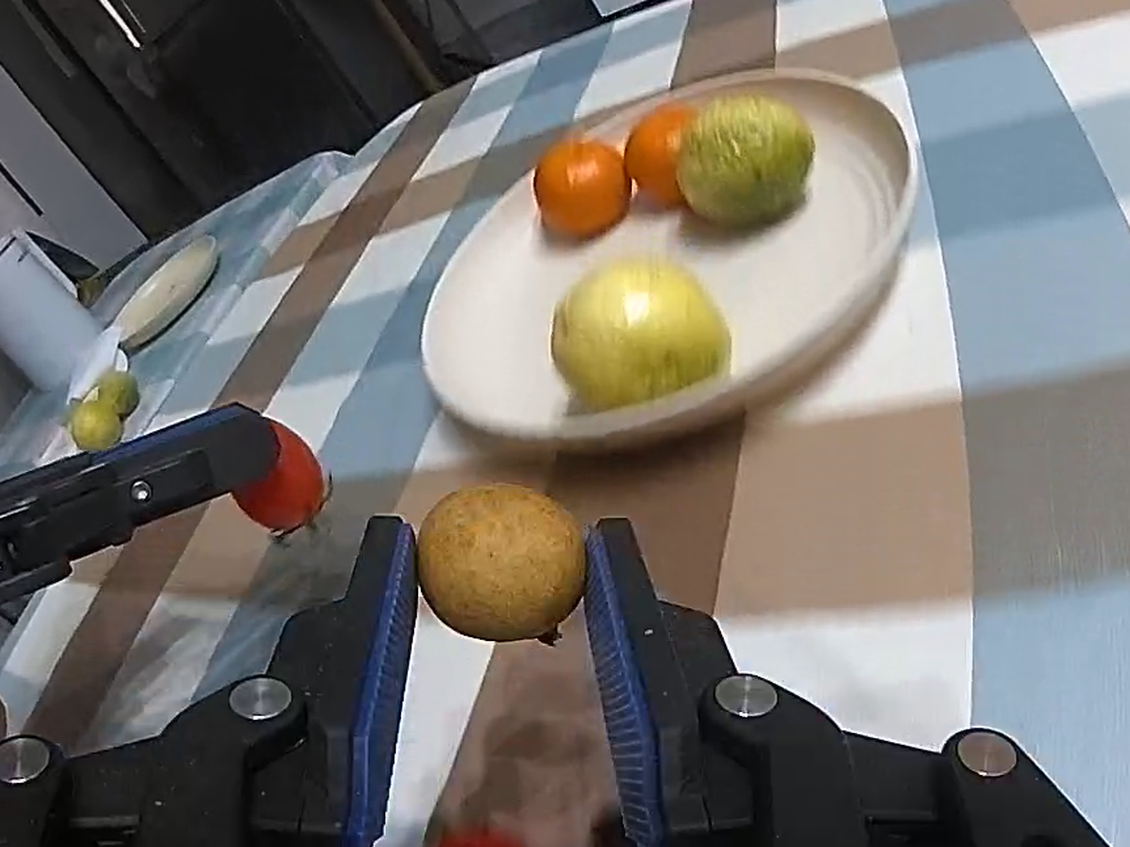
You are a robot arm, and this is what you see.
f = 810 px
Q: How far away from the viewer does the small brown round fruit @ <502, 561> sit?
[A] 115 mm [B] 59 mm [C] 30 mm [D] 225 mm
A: [A]
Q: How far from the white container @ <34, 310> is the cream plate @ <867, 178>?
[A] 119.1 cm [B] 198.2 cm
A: [A]
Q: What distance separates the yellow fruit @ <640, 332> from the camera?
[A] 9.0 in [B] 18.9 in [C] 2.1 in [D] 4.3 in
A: [A]
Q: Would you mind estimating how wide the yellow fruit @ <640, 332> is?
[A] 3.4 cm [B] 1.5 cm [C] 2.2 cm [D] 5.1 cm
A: [D]
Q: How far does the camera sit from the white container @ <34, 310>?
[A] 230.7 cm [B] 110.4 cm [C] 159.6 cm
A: [B]
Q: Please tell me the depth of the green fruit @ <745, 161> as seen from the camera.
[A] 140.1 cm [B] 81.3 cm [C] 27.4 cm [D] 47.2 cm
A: [C]
